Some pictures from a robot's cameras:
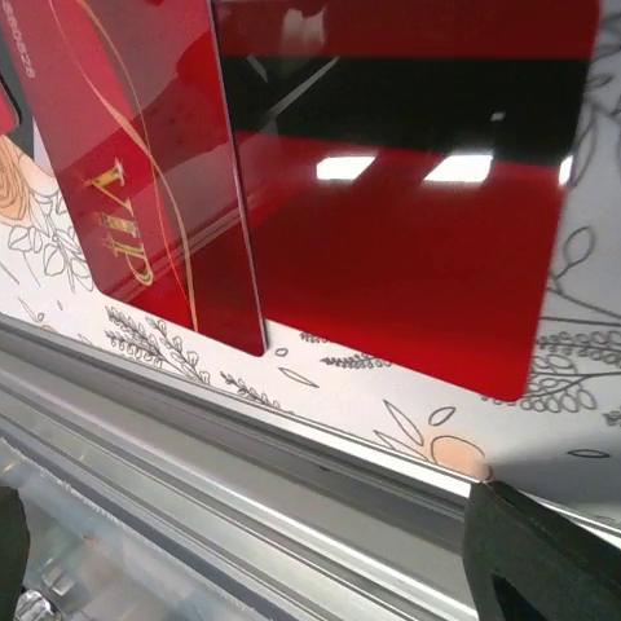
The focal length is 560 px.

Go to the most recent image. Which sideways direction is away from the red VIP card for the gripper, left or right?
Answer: Left.
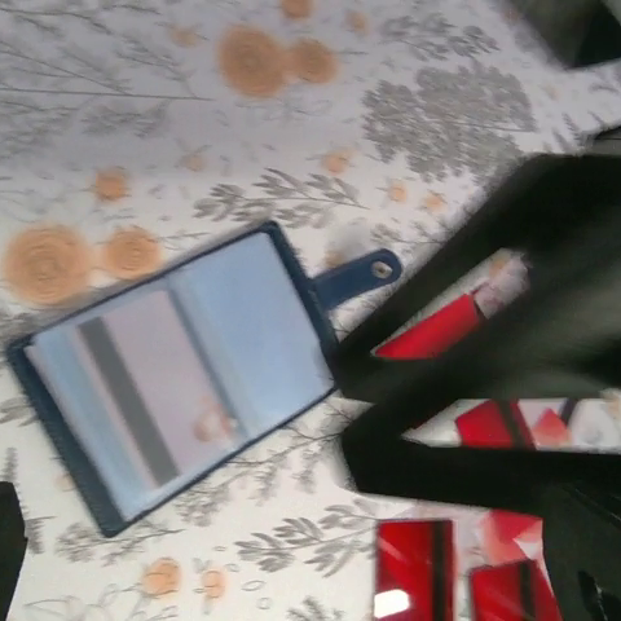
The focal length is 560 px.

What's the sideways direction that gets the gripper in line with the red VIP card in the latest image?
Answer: Right.
